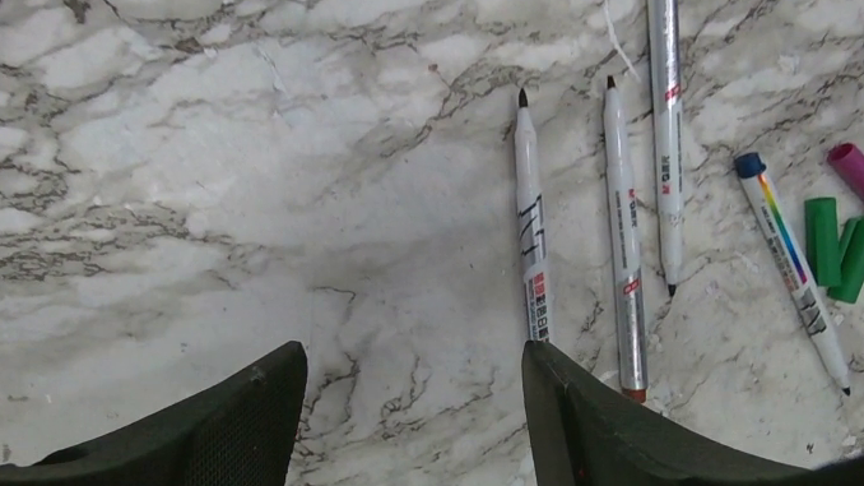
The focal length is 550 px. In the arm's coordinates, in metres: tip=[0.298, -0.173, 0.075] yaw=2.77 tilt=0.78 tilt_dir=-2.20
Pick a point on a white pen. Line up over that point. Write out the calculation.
White pen: at (528, 174)
Where the gripper would land: (378, 311)
Error right in the picture ≈ 0.056 m
Error up in the picture ≈ 0.051 m
Picture right, in the arm's axes = (cos(yaw), sin(yaw)) = (cos(2.77), sin(2.77)) = (-0.932, 0.363)
Picture up, in the arm's axes = (-sin(yaw), cos(yaw)) = (-0.363, -0.932)
Move = error right × picture right + error up × picture up = 0.056 × (-0.932, 0.363) + 0.051 × (-0.363, -0.932) = (-0.071, -0.027) m
Target = tip + move = (0.298, -0.173) + (-0.071, -0.027) = (0.227, -0.200) m
Length of the move = √((-0.071)² + (-0.027)²) = 0.076 m
Lined up already (within 0.02 m)? 0.076 ≥ 0.02, so no
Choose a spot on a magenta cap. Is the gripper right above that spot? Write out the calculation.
Magenta cap: at (854, 167)
Where the gripper would land: (378, 311)
Error right in the picture ≈ 0.208 m
Error up in the picture ≈ 0.058 m
Picture right, in the arm's axes = (cos(yaw), sin(yaw)) = (cos(2.77), sin(2.77)) = (-0.932, 0.363)
Picture up, in the arm's axes = (-sin(yaw), cos(yaw)) = (-0.363, -0.932)
Move = error right × picture right + error up × picture up = 0.208 × (-0.932, 0.363) + 0.058 × (-0.363, -0.932) = (-0.215, 0.021) m
Target = tip + move = (0.298, -0.173) + (-0.215, 0.021) = (0.083, -0.152) m
Length of the move = √((-0.215)² + 0.021²) = 0.216 m
Lined up (within 0.02 m)? 0.216 ≥ 0.02, so no
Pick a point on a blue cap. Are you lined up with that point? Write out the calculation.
Blue cap: at (748, 162)
Where the gripper would land: (378, 311)
Error right in the picture ≈ 0.154 m
Error up in the picture ≈ 0.058 m
Picture right, in the arm's axes = (cos(yaw), sin(yaw)) = (cos(2.77), sin(2.77)) = (-0.932, 0.363)
Picture up, in the arm's axes = (-sin(yaw), cos(yaw)) = (-0.363, -0.932)
Move = error right × picture right + error up × picture up = 0.154 × (-0.932, 0.363) + 0.058 × (-0.363, -0.932) = (-0.165, 0.002) m
Target = tip + move = (0.298, -0.173) + (-0.165, 0.002) = (0.133, -0.171) m
Length of the move = √((-0.165)² + 0.002²) = 0.165 m
Lined up (within 0.02 m)? 0.165 ≥ 0.02, so no
